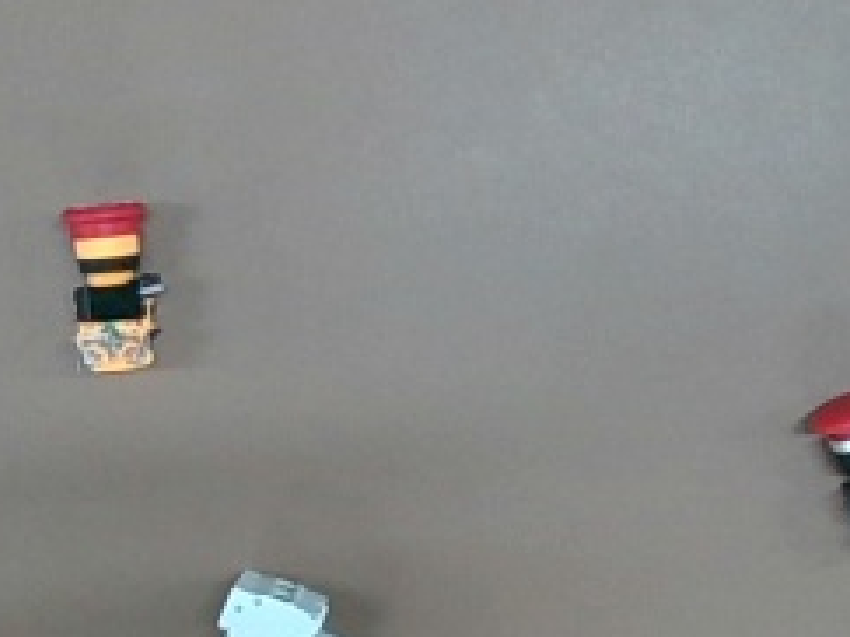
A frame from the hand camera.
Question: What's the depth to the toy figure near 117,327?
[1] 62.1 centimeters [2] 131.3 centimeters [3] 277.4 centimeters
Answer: 1

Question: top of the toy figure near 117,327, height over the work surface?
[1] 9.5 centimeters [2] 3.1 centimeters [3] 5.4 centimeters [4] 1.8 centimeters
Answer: 2

